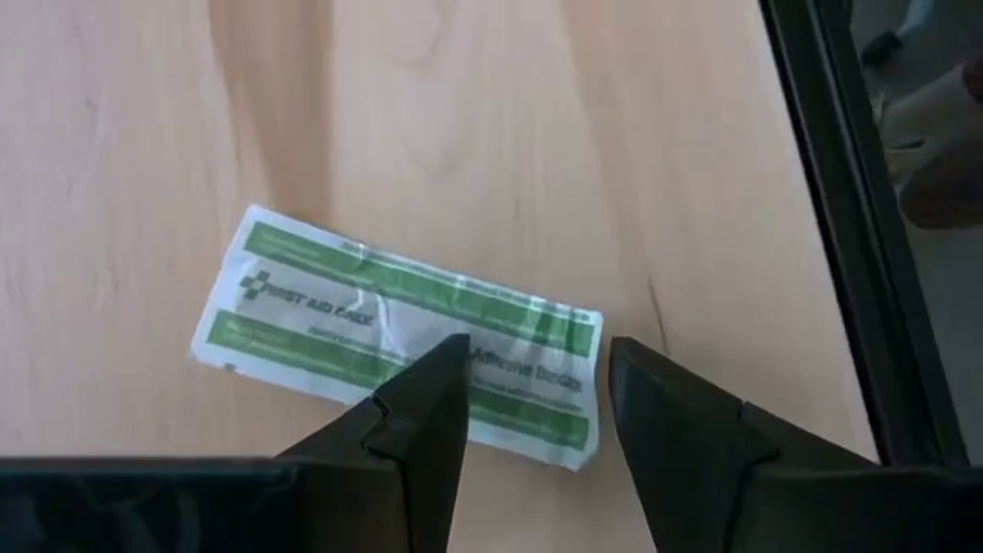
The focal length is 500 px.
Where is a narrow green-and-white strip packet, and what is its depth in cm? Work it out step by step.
Position in the image: (390, 334)
Opposite edges: (217, 280), (597, 397)
Apparent size = sqrt((597 - 217)^2 + (397 - 280)^2) = 398 px
Actual size ≈ 8.7 cm
Depth = focal length * actual size / apparent size = 500 * 8.7 / 398 = 10.9 cm
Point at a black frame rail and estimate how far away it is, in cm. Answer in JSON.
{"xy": [845, 231], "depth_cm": 12.2}
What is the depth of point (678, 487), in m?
0.07
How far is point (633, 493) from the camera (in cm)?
11.2
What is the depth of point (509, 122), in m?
0.12
